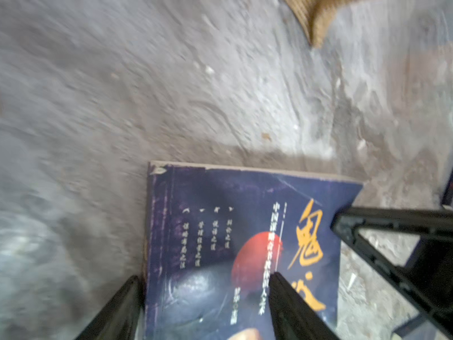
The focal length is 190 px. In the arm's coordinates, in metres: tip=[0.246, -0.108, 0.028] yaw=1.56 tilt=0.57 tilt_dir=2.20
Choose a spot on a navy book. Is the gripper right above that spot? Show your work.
Navy book: pixel (239, 224)
Going straight down, the gripper lands at: (205, 281)
Offset right in the image ≈ 0.018 m
Offset up in the image ≈ 0.025 m
Image right, in the arm's axes = (cos(yaw), sin(yaw)) = (cos(1.56), sin(1.56)) = (0.011, 1.000)
Image up, in the arm's axes = (-sin(yaw), cos(yaw)) = (-1.000, 0.011)
Move = offset right × image right + offset up × image up = 0.018 × (0.011, 1.000) + 0.025 × (-1.000, 0.011) = (-0.025, 0.018) m
New position = tip + move = (0.246, -0.108) + (-0.025, 0.018) = (0.221, -0.090) m
Distance to move = √((-0.025)² + 0.018²) = 0.031 m
Lined up (within 0.02 m)? 0.031 ≥ 0.02, so no
